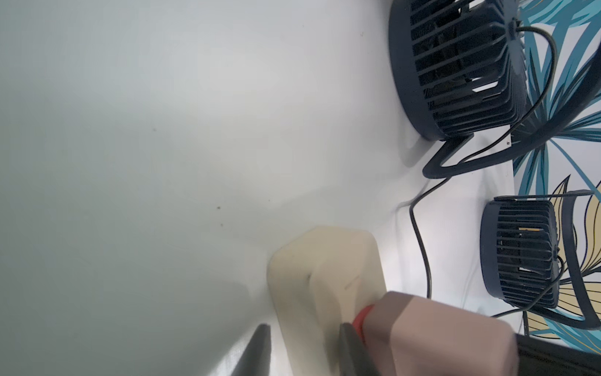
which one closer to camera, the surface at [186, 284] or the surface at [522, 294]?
the surface at [186, 284]

